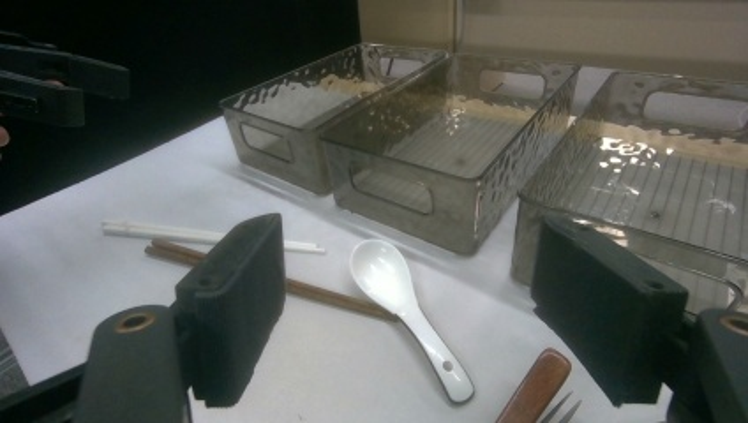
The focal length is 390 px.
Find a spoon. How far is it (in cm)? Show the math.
Location: (380, 272)
Endpoints: (362, 243), (466, 399)
Span in the image = √((466 − 362)² + (399 − 243)²) = 187 px
Physical span ≈ 13.2 cm
Distance = focal length × physical span / span in the image = 390 × 13.2 / 187 = 27.5 cm
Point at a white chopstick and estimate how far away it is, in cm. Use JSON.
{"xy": [122, 228], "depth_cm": 39.5}
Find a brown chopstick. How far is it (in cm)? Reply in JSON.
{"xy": [163, 249], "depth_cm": 35.5}
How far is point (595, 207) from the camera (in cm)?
33.9
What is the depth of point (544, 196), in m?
0.297
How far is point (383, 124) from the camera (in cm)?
42.5
